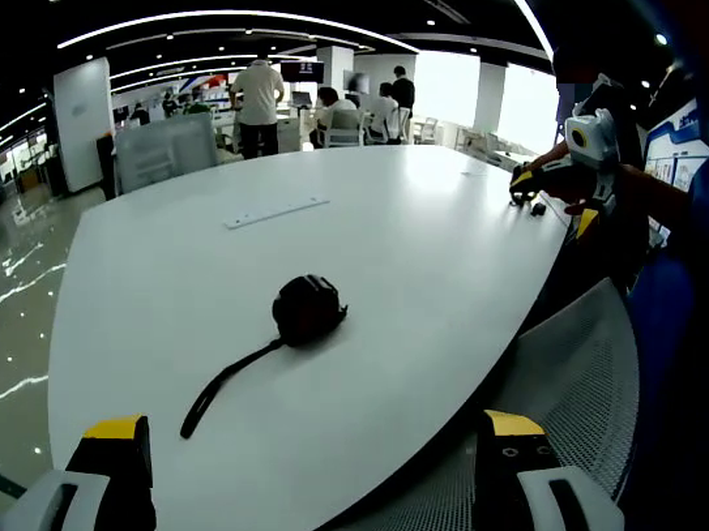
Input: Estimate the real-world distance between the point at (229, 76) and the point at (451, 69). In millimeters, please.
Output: 4792
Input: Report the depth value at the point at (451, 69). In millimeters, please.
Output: 4231
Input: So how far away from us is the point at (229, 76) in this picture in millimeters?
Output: 4833
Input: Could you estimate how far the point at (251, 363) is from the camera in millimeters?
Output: 316
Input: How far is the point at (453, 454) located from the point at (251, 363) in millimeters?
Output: 273
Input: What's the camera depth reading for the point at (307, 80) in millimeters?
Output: 3814
